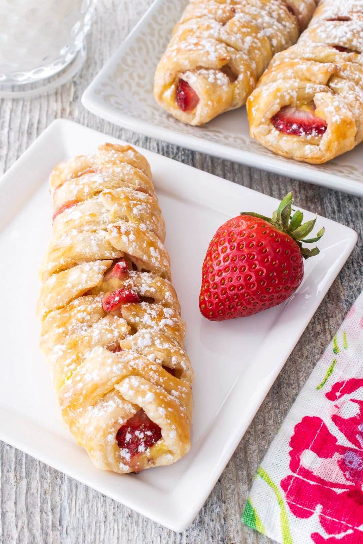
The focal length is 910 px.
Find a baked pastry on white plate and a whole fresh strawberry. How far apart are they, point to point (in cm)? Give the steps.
Baked pastry on white plate: at (113, 315), depth: about 31.6 cm
Whole fresh strawberry: at (254, 262), depth: about 32.2 cm
Offset across the image: about 5.3 cm
Depth offset = 32.2 - 31.6 = 0.6 cm
Straight-line distance = sqrt(offset across the image^2 + depth offset^2) = sqrt(5.3^2 + 0.6^2) = 5.3 cm
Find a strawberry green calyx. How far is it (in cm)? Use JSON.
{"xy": [293, 225], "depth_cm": 33.3}
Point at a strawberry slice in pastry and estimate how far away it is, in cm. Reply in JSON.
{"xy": [299, 122], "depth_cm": 38.7}
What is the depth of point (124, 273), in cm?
32.3
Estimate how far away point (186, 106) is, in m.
0.407
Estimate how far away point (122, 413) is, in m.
0.295
